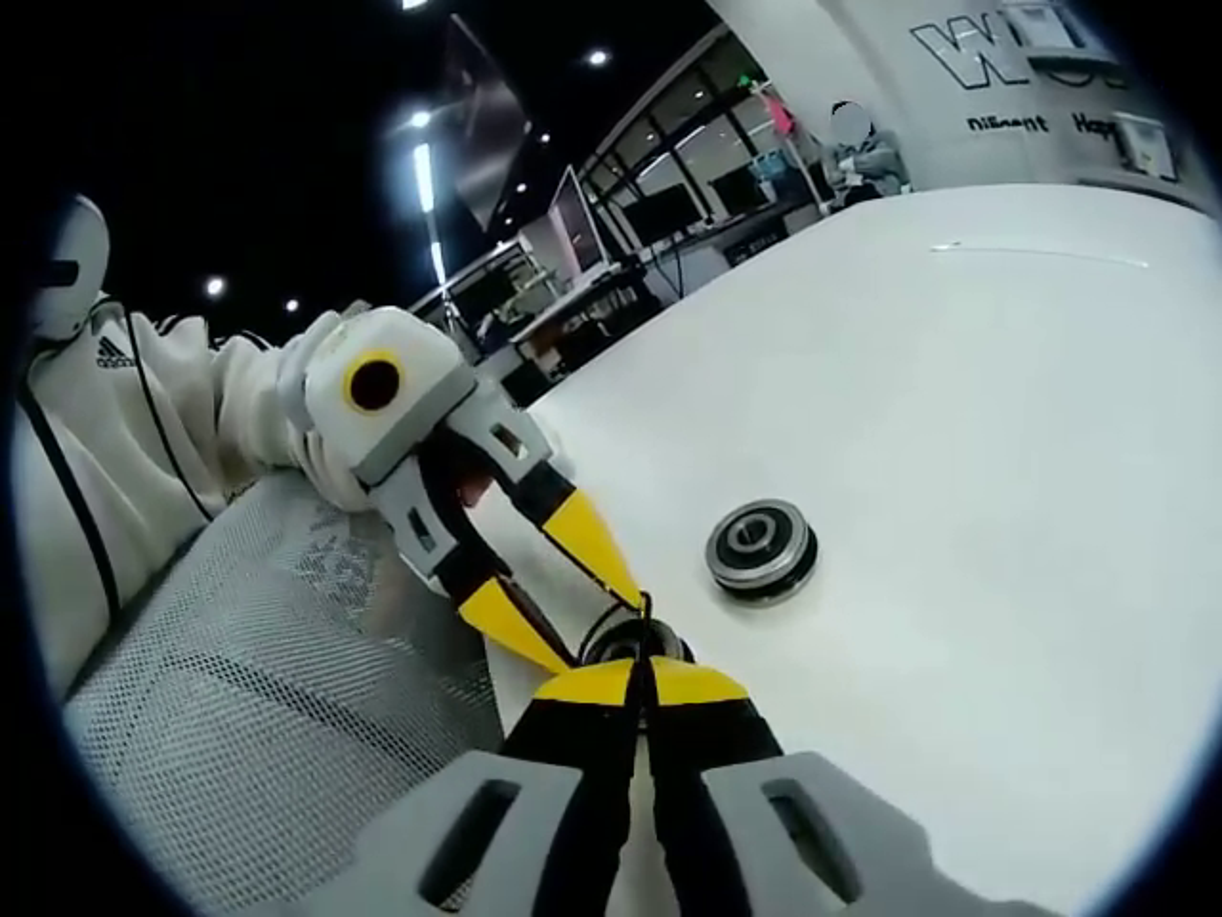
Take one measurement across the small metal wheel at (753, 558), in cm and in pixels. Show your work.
Real size ≈ 3.9 cm
Edges: (718, 582), (806, 523)
Size in the image = √((806 - 718)² + (582 - 523)²) = 106 px
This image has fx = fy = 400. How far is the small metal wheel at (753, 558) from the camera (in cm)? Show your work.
Depth = focal length · real size / size in the image = 400 · 3.9 / 106 = 14.7 cm
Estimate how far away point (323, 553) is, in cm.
21.2
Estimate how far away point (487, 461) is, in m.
0.167
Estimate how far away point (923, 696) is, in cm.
8.0
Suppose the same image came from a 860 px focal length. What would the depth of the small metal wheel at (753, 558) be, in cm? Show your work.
Depth = focal length · real size / size in the image = 860 · 3.9 / 106 = 31.6 cm
